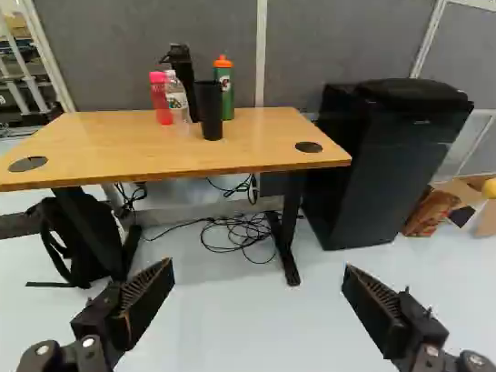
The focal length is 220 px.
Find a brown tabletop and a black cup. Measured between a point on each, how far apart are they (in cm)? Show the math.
Brown tabletop: pixel (95, 142), depth ≈ 70.6 cm
Black cup: pixel (210, 115), depth ≈ 69.1 cm
Offset in the image plane ≈ 38.8 cm
Depth offset = 70.6 - 69.1 = 1.5 cm
Total distance = sqrt(offset in the image plane^2 + depth offset^2) = sqrt(38.8^2 + 1.5^2) = 38.8 cm
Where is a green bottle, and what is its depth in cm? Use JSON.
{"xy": [228, 91], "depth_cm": 84.8}
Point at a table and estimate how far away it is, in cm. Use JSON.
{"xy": [258, 151], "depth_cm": 69.9}
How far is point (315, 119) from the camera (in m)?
1.216
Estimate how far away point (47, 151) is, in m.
0.649
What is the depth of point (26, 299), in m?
0.969
